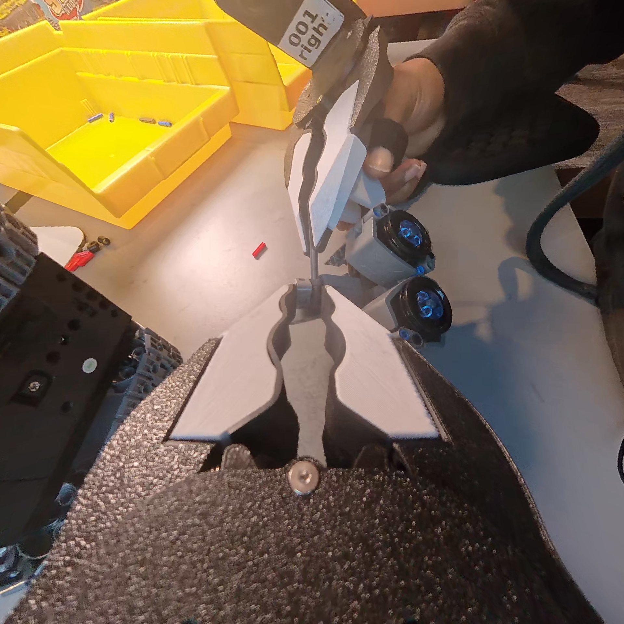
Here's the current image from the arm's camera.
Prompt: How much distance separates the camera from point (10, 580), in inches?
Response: 4 in

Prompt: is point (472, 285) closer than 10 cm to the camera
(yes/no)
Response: no

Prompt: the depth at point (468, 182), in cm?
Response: 25 cm

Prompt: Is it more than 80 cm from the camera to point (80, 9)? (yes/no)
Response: no

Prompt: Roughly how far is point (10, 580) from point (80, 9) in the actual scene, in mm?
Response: 686 mm

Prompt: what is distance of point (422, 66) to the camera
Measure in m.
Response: 0.19 m

